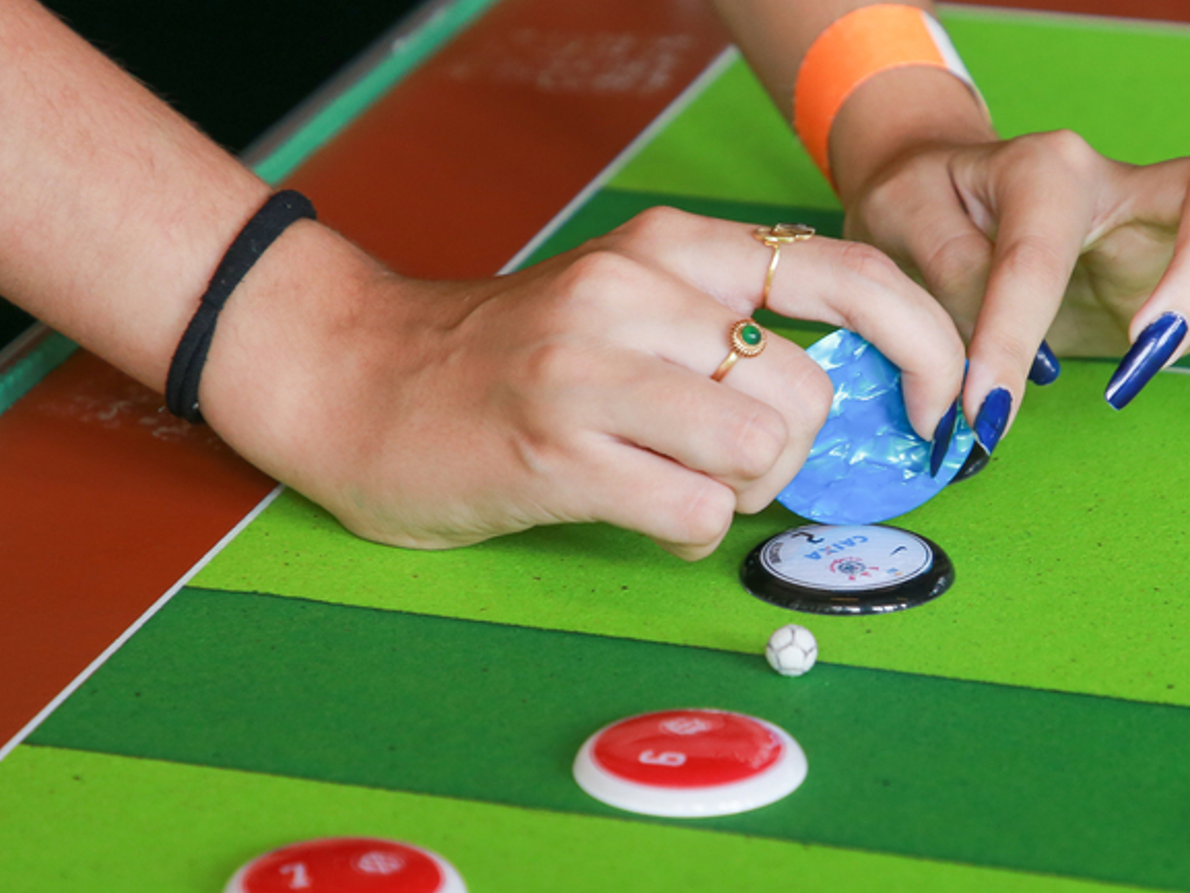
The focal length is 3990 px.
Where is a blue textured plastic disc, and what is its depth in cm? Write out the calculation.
Position in the image: (869, 442)
Opposite edges: (852, 331), (875, 522)
Size in the image = √((875 − 852)² + (522 − 331)²) = 192 px
True size ≈ 4.6 cm
Distance from the camera = focal length × true size / size in the image = 3990 × 4.6 / 192 = 95.6 cm
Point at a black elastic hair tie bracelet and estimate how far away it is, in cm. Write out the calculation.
Position in the image: (219, 298)
Opposite edges: (170, 411), (283, 192)
Size in the image = √((283 − 170)² + (411 − 192)²) = 246 px
True size ≈ 5.9 cm
Distance from the camera = focal length × true size / size in the image = 3990 × 5.9 / 246 = 95.7 cm
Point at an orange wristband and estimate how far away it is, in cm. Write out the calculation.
Position in the image: (863, 62)
Opposite edges: (795, 114), (933, 15)
Size in the image = √((933 − 795)² + (114 − 15)²) = 170 px
True size ≈ 4.7 cm
Distance from the camera = focal length × true size / size in the image = 3990 × 4.7 / 170 = 110.3 cm
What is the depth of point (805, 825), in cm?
83.2
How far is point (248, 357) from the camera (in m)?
0.948
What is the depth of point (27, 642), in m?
0.906
